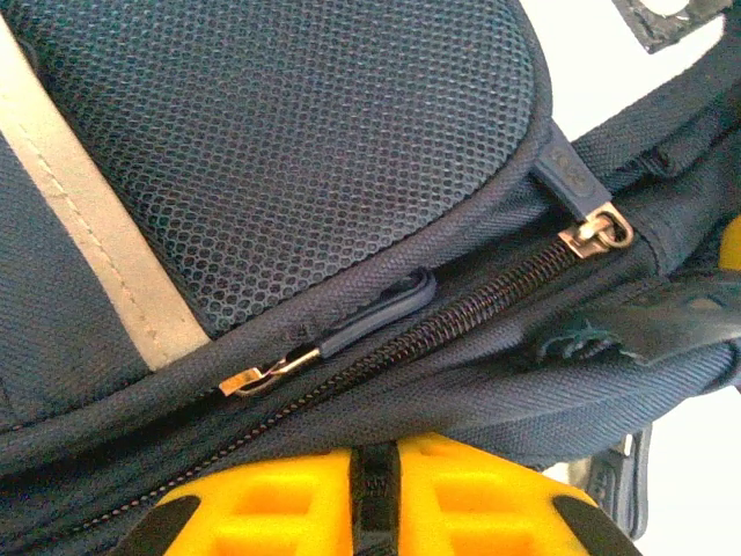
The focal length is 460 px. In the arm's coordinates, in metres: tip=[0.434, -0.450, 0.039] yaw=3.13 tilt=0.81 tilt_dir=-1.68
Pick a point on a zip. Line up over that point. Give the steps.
Zip: pixel (463, 317)
Where the gripper would land: (375, 447)
Error right in the image ≈ 0.015 m
Error up in the image ≈ 0.023 m
Image right, in the arm's axes = (cos(yaw), sin(yaw)) = (cos(3.13), sin(3.13)) = (-1.000, 0.012)
Image up, in the arm's axes = (-sin(yaw), cos(yaw)) = (-0.012, -1.000)
Move = error right · image right + error up · image up = 0.015 · (-1.000, 0.012) + 0.023 · (-0.012, -1.000) = (-0.015, -0.023) m
New position = tip + move = (0.434, -0.450) + (-0.015, -0.023) = (0.419, -0.473) m
Distance to move = √((-0.015)² + (-0.023)²) = 0.027 m
Lined up before moving (within 0.02 m)? 0.027 ≥ 0.02, so no
